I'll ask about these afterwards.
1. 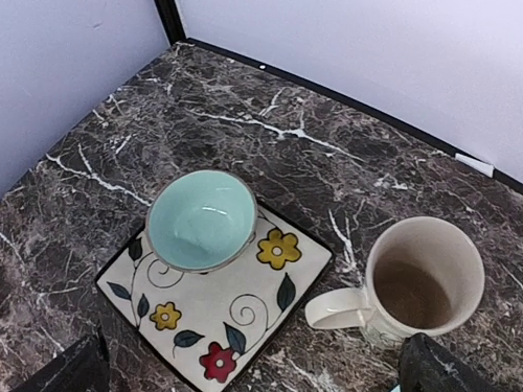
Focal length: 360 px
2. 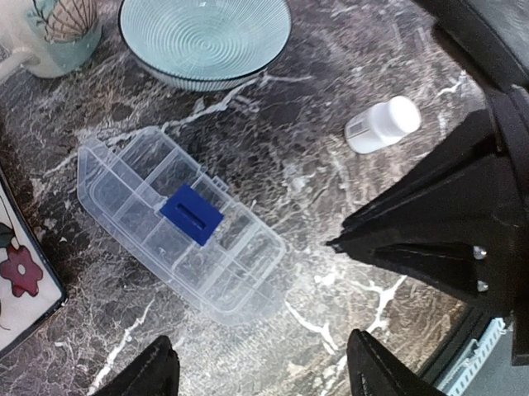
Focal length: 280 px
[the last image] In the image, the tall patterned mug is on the left.
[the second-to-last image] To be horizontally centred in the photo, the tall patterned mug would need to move left.
